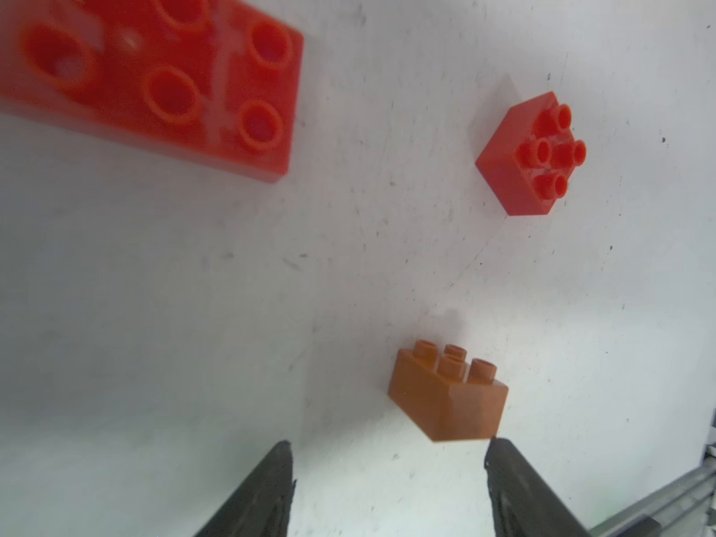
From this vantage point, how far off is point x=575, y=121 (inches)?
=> 5.9 in.
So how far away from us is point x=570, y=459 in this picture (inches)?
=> 7.5 in.
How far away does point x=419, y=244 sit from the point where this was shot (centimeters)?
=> 12.3 cm.
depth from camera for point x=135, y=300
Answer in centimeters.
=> 8.3 cm.
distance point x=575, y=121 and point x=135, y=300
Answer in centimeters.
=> 19.9 cm.
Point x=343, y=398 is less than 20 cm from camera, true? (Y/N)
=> Y.
